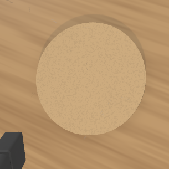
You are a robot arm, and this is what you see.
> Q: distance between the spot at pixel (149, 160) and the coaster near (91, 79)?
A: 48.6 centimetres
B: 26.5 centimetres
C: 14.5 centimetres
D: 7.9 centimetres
D
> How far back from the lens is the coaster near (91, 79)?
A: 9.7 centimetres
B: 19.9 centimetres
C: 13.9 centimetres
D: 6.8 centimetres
B
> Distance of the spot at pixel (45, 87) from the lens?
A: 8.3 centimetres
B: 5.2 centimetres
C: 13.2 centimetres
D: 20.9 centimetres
D
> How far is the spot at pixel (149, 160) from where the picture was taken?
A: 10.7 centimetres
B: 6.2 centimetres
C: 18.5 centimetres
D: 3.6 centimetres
C
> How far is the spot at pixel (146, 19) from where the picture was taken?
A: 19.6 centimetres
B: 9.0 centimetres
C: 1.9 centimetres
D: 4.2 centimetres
A
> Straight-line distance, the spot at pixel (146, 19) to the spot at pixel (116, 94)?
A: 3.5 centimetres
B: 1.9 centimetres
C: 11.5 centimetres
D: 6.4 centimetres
D
